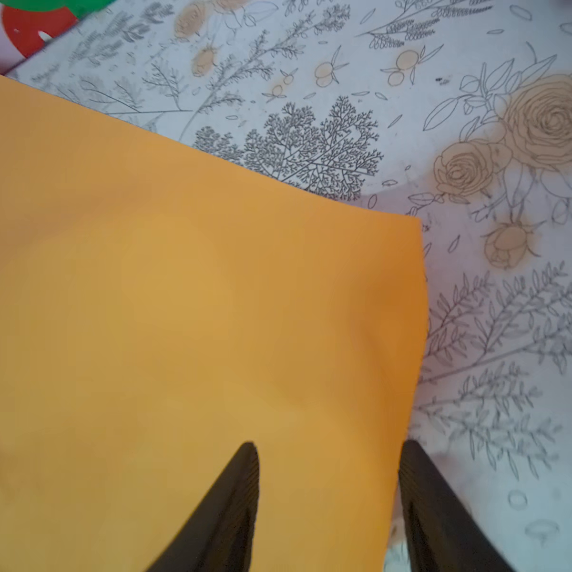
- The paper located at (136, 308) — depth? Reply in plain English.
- The camera is 19.7 cm from the paper located at (136, 308).
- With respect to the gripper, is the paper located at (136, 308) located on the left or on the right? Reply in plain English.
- My answer: left.
